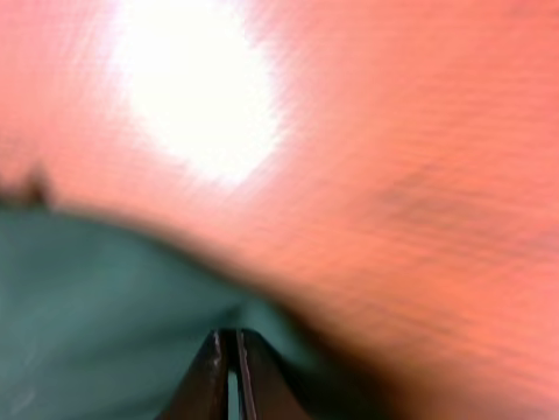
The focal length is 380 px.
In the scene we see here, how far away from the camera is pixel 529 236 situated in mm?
72

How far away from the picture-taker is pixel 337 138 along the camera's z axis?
0.083m

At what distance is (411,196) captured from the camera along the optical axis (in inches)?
3.11

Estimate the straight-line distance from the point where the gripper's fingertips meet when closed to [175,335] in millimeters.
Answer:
26

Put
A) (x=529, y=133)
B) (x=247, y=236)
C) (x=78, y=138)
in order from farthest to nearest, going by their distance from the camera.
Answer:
(x=78, y=138) → (x=247, y=236) → (x=529, y=133)

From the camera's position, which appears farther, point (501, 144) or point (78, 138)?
point (78, 138)

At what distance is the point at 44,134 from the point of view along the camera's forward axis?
123 millimetres

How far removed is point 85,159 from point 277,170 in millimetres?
68

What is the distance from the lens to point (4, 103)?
0.131 m

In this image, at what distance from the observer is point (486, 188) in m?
0.074

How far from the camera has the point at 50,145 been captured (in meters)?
0.123

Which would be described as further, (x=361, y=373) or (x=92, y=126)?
(x=92, y=126)

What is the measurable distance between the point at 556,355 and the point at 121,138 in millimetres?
114

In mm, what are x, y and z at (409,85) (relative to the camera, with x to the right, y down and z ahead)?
(25, -24, 76)

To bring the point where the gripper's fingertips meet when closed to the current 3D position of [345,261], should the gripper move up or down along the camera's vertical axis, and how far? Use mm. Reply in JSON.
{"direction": "up", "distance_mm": 23}

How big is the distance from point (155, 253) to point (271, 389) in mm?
60

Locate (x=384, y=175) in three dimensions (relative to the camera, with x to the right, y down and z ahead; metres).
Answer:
(0.021, -0.007, 0.081)

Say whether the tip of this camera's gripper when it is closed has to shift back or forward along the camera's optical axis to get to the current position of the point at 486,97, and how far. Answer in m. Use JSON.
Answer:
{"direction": "back", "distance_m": 0.023}

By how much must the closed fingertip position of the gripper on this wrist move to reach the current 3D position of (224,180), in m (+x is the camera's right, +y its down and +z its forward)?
(-0.004, -0.042, 0.002)

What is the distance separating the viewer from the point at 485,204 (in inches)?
2.91

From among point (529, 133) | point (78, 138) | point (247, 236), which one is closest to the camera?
point (529, 133)

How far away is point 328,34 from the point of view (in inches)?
3.20

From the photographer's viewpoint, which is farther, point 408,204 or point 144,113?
point 144,113

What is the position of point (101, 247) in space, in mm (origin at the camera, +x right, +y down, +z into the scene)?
(-58, 12, 118)

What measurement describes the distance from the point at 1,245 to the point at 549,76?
0.169m

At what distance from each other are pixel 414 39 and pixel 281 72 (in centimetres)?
2.8
